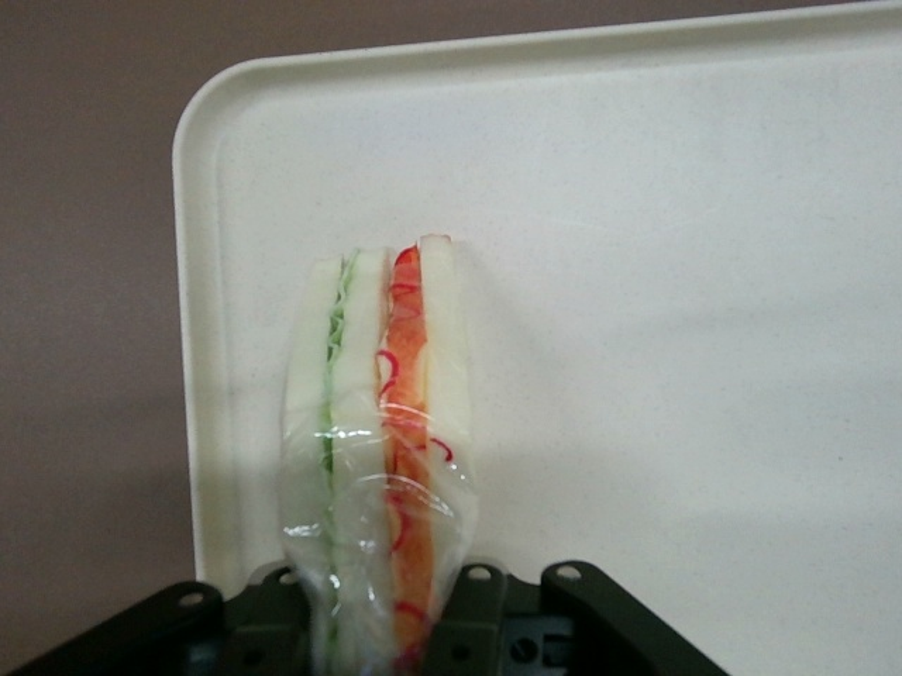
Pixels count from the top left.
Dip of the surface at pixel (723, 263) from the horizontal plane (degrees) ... 0 deg
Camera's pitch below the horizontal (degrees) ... 86 deg
